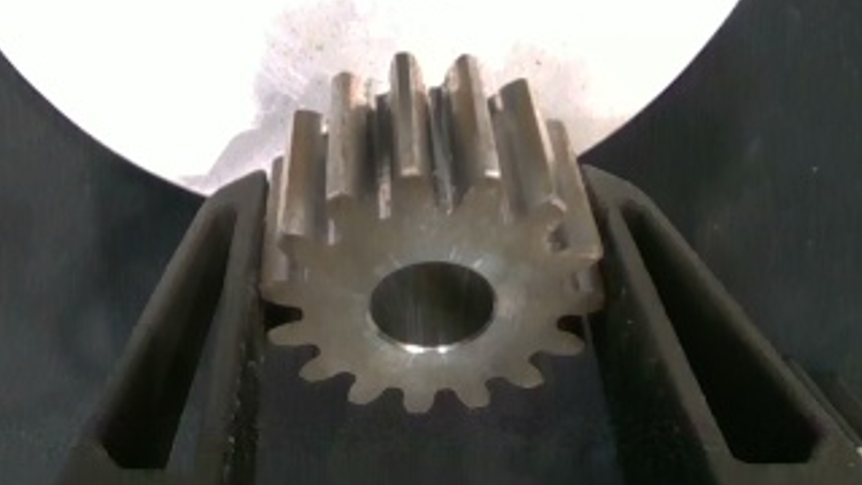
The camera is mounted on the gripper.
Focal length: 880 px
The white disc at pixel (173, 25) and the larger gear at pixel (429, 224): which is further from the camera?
white disc

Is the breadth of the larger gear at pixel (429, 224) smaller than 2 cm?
No

